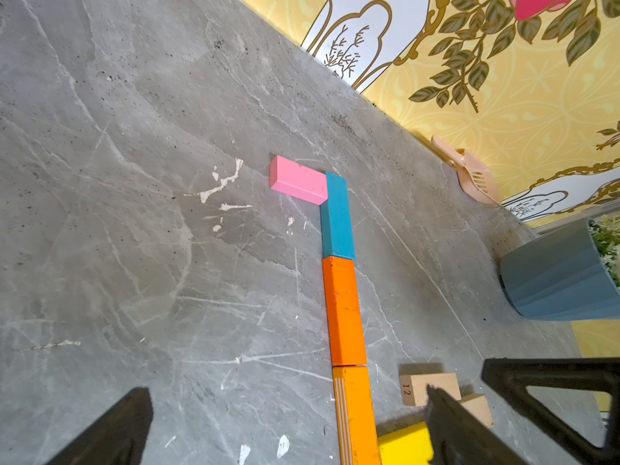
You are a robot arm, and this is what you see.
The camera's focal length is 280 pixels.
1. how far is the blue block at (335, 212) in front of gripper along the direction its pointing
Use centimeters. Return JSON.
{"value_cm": 20.6}
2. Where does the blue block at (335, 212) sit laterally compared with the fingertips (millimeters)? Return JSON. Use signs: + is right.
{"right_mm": 53}
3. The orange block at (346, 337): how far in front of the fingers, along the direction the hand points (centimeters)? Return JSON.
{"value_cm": 12.0}
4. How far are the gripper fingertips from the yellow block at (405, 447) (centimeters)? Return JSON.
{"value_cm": 20.3}
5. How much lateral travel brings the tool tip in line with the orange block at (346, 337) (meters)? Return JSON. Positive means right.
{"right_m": 0.054}
